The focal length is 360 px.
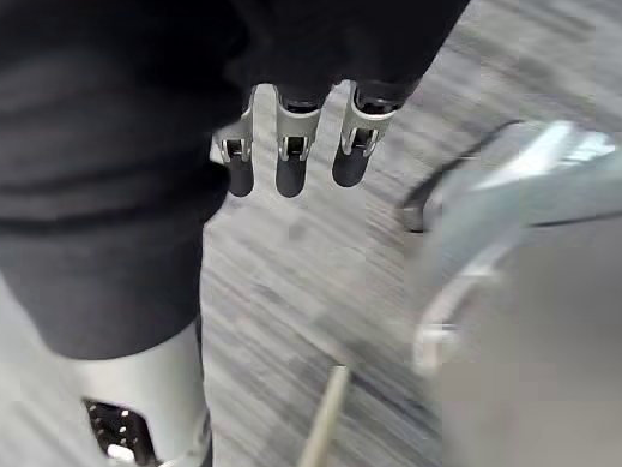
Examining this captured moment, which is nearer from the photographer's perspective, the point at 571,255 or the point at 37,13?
the point at 37,13

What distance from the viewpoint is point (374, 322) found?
0.584 meters

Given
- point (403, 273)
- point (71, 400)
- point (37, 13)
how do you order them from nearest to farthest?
point (37, 13) → point (403, 273) → point (71, 400)

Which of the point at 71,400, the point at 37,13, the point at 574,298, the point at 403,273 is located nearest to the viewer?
the point at 37,13

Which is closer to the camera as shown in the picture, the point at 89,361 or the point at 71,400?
the point at 89,361

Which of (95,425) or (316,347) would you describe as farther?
(316,347)

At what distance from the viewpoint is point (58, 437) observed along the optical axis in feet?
2.764

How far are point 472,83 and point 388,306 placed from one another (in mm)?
338

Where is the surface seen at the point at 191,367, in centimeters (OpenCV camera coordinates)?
(-2.3, 2.6, 6.8)

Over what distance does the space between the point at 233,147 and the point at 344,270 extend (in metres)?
0.472

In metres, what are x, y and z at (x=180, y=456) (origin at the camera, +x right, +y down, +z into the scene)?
(-0.026, 0.044, 0.069)

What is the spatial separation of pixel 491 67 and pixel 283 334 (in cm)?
50.7

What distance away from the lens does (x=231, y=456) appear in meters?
0.684

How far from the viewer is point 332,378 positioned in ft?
1.992

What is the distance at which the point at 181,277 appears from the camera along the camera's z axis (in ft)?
0.198

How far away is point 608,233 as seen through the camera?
0.416 ft

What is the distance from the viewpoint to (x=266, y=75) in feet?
0.216

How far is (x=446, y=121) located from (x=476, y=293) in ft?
1.403

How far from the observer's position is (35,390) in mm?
857

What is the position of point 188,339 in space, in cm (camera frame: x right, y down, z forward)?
(-2.3, 2.0, 6.7)

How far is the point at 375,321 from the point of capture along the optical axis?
1.913ft

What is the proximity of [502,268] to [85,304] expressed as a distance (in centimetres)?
15.6

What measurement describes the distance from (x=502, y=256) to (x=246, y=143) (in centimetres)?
11.8
